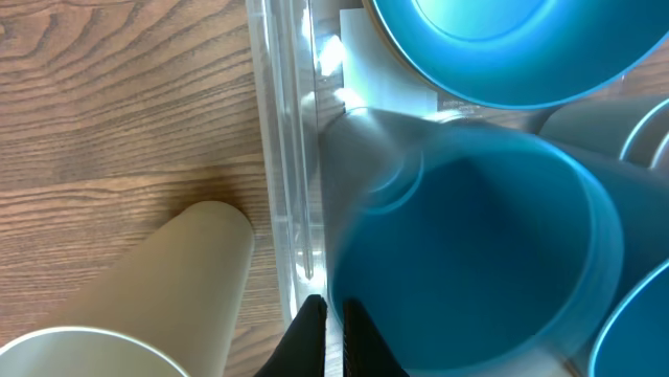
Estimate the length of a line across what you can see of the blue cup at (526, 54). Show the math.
Physical span ≈ 12.7 cm
Edges: (397, 54), (646, 54)
Span in pixels = 646 - 397 = 249 px
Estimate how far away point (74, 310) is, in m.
0.134
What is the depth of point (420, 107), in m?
0.264
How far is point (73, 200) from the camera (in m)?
0.281
